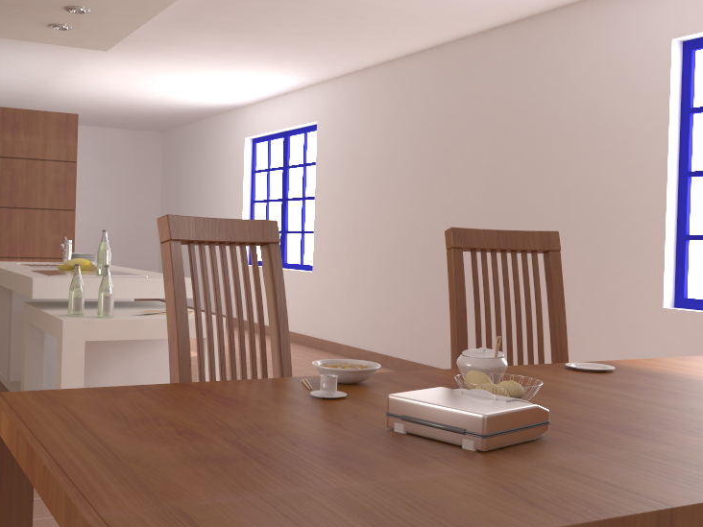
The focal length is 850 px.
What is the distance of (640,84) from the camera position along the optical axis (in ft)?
15.8

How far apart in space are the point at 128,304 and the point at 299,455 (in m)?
3.50

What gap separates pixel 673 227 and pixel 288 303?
14.9 feet

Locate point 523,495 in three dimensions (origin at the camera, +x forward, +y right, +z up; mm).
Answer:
(969, 191, -259)

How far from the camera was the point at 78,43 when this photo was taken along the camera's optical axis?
590 cm

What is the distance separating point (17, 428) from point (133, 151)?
11.2 meters

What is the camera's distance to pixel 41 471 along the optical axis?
3.32ft

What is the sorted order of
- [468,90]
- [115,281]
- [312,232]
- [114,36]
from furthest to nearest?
[312,232]
[468,90]
[114,36]
[115,281]

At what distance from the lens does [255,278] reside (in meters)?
1.97

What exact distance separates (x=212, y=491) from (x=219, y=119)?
9.59m

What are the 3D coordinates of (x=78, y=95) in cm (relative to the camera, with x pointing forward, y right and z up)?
(899, -295, 181)

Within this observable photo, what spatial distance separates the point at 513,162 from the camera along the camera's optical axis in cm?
568

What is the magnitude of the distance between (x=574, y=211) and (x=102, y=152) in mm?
8134

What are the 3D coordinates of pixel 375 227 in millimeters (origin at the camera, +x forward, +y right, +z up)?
(7139, 194, 298)

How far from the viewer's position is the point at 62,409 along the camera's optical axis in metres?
1.32

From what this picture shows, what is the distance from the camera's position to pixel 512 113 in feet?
18.7

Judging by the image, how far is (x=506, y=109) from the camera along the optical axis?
575cm

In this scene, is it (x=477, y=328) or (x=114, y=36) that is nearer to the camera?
(x=477, y=328)

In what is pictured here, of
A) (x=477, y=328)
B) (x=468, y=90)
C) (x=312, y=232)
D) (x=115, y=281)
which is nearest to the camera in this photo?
(x=477, y=328)

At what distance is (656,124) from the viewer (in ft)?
15.4

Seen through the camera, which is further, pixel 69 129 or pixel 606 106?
pixel 69 129

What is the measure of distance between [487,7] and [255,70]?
107 inches

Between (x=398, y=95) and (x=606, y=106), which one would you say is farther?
(x=398, y=95)
